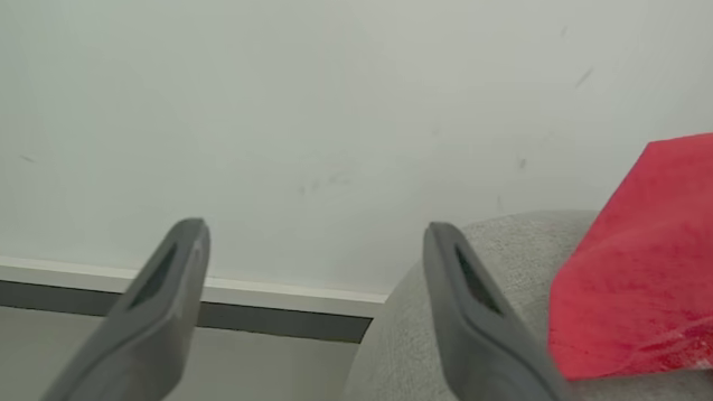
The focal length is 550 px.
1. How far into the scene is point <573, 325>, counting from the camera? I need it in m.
0.193 m
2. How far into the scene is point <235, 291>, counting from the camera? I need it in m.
0.583 m
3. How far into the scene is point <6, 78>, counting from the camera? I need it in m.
0.470 m
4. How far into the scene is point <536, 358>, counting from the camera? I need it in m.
0.077 m
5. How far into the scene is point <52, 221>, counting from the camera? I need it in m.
0.547 m
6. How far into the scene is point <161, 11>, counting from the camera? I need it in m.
0.448 m
